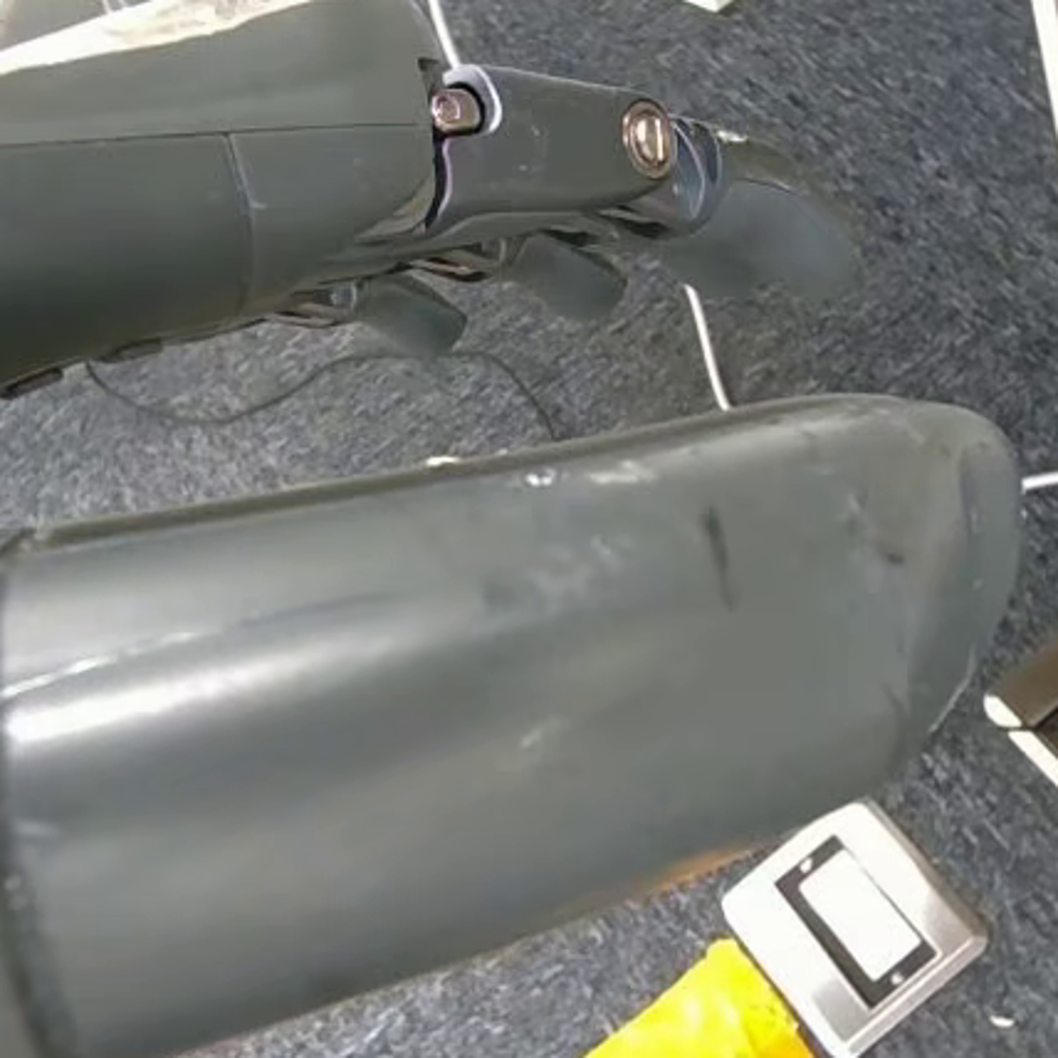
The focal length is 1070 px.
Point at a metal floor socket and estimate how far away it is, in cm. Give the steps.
Position in the image: (859, 933)
Endpoints: (776, 987), (928, 861)
Size in pixels = sqrt((928 - 776)**2 + (987 - 861)**2) = 197 px
Physical size ~ 12.2 cm
Distance from the camera = focal length * physical size / size in pixels = 1070 * 12.2 / 197 = 66.3 cm
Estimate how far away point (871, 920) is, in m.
0.653
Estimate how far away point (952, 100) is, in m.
0.901
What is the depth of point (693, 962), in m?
0.673
